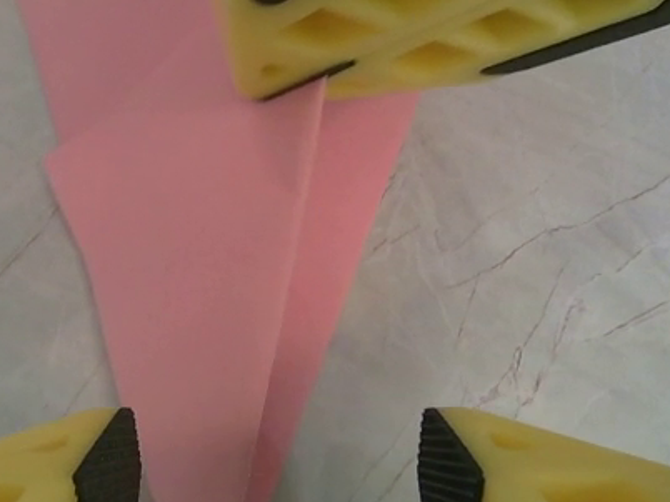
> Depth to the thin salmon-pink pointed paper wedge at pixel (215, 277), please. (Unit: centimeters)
approximately 12.4 centimeters
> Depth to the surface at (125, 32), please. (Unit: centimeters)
approximately 14.6 centimeters
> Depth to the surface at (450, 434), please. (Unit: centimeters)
approximately 8.3 centimeters
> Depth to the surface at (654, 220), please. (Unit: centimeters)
approximately 15.4 centimeters
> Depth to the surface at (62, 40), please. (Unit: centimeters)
approximately 14.3 centimeters
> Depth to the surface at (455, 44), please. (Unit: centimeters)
approximately 9.1 centimeters
